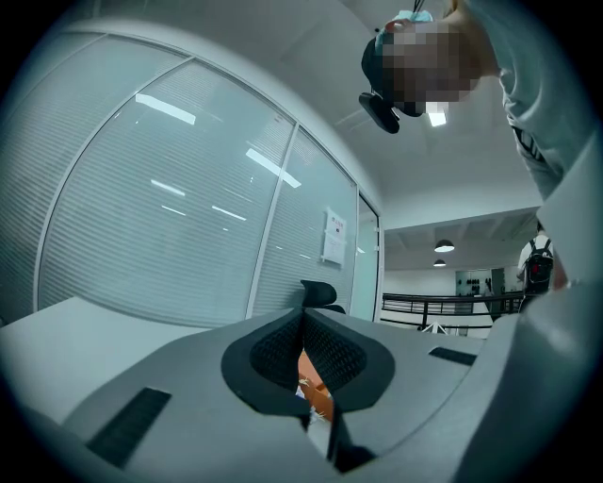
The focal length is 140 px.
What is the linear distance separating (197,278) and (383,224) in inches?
120.30

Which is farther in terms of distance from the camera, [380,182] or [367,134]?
[380,182]

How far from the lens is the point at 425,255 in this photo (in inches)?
198.89

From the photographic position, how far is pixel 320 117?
1547 mm

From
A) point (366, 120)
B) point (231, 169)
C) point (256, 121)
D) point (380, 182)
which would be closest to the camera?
point (231, 169)

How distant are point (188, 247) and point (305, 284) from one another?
0.691m

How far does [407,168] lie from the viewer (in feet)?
8.476

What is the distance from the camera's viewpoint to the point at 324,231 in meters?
1.283

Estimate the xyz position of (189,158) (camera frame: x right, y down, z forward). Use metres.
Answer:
(-0.595, -0.427, 0.569)

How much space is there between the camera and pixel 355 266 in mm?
1619

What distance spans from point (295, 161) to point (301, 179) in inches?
6.56

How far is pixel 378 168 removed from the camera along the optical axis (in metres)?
3.001

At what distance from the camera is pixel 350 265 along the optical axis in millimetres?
1549

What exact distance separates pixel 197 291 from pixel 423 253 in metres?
7.268

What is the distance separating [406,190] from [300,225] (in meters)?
2.799

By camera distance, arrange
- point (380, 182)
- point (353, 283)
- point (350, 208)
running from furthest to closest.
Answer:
point (380, 182)
point (350, 208)
point (353, 283)

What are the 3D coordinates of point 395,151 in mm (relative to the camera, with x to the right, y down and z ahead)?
(1941, -1882, 2413)

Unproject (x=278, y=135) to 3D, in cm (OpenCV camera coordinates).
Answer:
(-20.6, -86.8, 101.1)

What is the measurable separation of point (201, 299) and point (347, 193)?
177.4 centimetres

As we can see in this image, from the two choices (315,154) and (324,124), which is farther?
(324,124)

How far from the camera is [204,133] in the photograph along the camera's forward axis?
2.025 feet

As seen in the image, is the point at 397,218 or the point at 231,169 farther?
the point at 397,218

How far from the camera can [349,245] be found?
5.172ft
